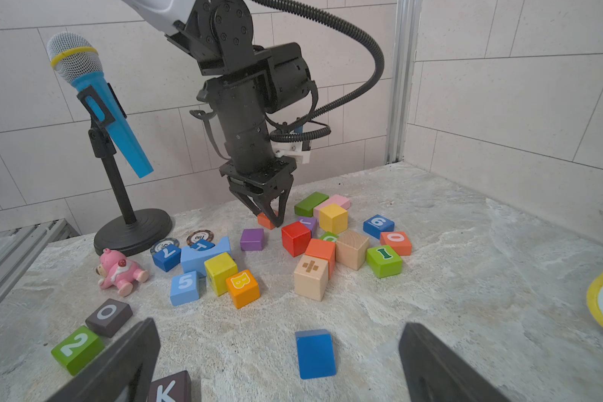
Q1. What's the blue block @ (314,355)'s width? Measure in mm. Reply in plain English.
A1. 31 millimetres or so.

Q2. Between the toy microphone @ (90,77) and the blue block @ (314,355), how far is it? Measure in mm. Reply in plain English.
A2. 394 millimetres

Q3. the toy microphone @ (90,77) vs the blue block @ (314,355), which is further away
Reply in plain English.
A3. The toy microphone is the more distant one.

